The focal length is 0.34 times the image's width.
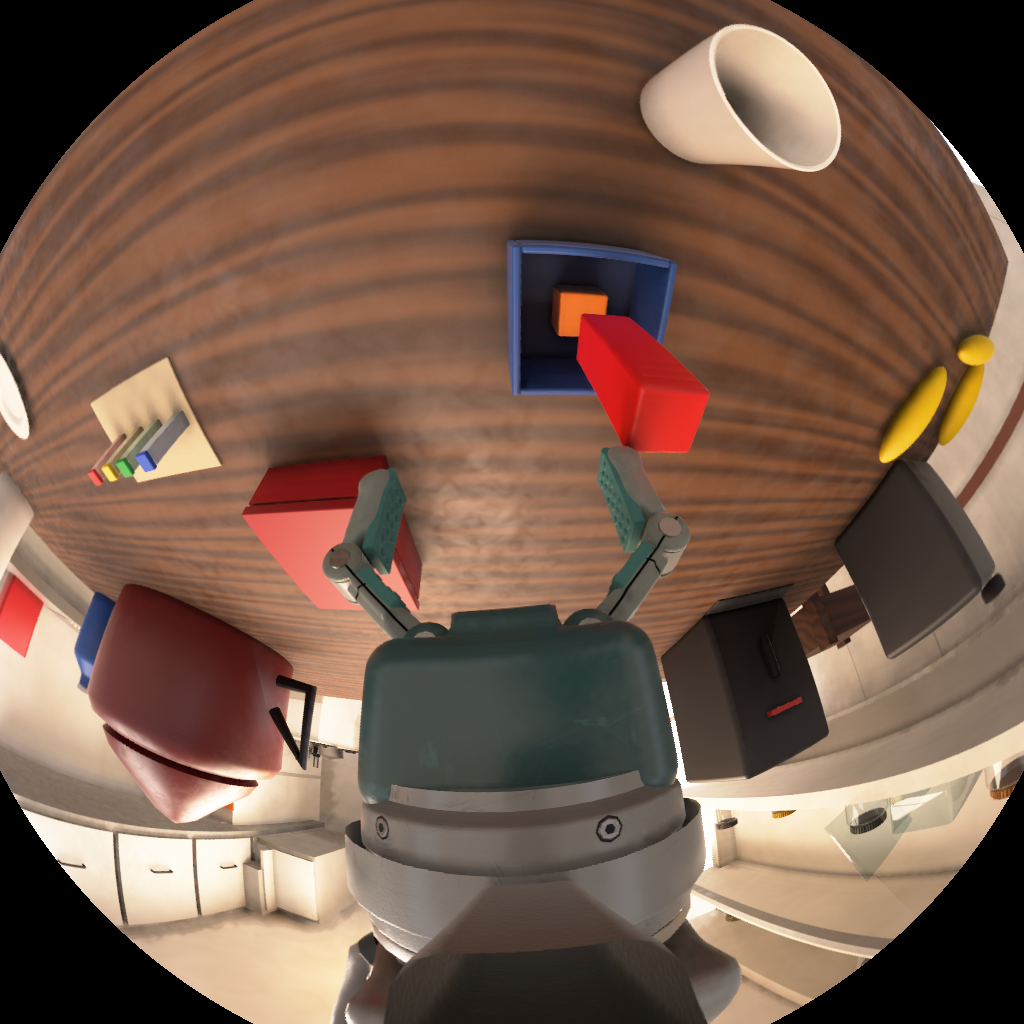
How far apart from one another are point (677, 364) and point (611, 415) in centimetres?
3.4

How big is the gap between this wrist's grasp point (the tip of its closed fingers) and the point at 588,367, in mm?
78

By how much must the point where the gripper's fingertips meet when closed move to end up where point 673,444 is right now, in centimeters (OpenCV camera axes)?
(6.4, -1.1, -0.3)

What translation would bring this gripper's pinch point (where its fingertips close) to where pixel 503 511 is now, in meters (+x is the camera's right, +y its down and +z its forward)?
(-0.005, 0.014, 0.267)

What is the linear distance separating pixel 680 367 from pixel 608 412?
35mm

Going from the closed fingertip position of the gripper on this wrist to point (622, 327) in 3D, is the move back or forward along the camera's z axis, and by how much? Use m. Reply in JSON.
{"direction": "forward", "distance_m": 0.022}

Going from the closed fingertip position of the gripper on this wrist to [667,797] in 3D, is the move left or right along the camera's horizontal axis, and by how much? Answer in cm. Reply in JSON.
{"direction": "right", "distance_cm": 2.8}

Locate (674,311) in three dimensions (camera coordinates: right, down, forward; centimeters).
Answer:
(13.0, -16.0, 22.3)

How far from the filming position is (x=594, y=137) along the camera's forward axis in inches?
4.88

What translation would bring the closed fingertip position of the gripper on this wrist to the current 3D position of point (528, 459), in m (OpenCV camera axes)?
(0.021, -0.037, 0.214)

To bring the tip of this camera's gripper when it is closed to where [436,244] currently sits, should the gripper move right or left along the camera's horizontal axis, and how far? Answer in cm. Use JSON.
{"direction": "left", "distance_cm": 4.7}

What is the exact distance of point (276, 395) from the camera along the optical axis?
0.251m

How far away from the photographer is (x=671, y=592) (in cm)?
57.9

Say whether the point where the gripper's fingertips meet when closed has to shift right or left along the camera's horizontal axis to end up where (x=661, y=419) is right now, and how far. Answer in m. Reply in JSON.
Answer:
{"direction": "right", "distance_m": 0.056}

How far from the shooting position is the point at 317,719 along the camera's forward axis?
2099 millimetres

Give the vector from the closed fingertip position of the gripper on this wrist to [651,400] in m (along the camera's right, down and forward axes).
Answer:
(0.050, -0.022, -0.017)

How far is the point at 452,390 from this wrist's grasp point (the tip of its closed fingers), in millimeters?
181

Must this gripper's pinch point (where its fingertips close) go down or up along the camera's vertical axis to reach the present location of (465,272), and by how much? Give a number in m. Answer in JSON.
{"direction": "up", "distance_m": 0.153}

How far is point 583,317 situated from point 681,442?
0.279ft

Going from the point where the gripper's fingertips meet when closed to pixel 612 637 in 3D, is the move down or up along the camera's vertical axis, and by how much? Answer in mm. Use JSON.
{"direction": "down", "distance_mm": 36}
